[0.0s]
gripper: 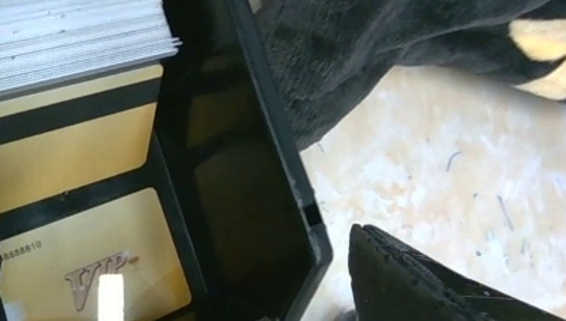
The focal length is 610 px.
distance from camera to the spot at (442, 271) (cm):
11.9
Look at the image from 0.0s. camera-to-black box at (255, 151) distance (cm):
21.6
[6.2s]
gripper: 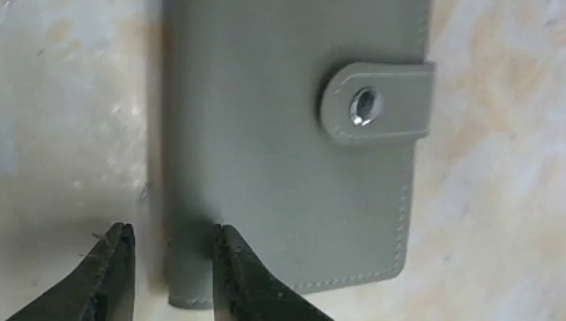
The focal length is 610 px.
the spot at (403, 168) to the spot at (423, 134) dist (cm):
1.1
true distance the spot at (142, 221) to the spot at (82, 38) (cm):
4.9
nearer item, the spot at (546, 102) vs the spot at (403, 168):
spot at (403, 168)
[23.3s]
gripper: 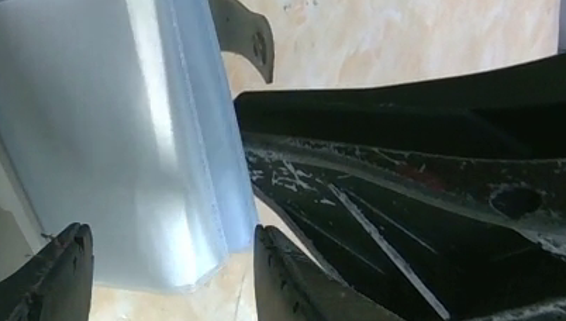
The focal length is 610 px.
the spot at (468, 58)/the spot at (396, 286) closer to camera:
spot at (396, 286)
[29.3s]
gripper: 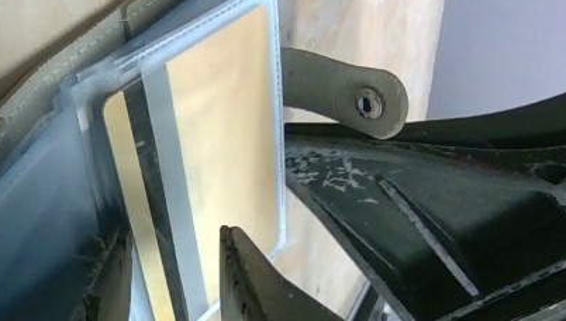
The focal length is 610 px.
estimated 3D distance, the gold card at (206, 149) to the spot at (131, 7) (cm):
4.0
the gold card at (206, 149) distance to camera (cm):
15.4
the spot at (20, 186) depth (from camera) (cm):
10.8
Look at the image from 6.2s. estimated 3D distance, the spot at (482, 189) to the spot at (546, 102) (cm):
4.4
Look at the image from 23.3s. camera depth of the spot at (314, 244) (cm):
18.2
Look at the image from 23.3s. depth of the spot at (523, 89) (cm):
16.2
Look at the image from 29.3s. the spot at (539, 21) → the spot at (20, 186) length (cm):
58.7
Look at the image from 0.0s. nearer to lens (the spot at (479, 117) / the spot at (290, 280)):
spot at (290, 280)
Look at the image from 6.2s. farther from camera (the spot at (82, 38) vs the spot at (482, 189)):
spot at (482, 189)
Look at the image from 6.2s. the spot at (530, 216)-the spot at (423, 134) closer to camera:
spot at (423, 134)
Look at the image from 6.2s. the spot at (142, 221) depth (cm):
15.3
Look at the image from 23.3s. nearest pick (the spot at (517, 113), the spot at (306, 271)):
spot at (306, 271)
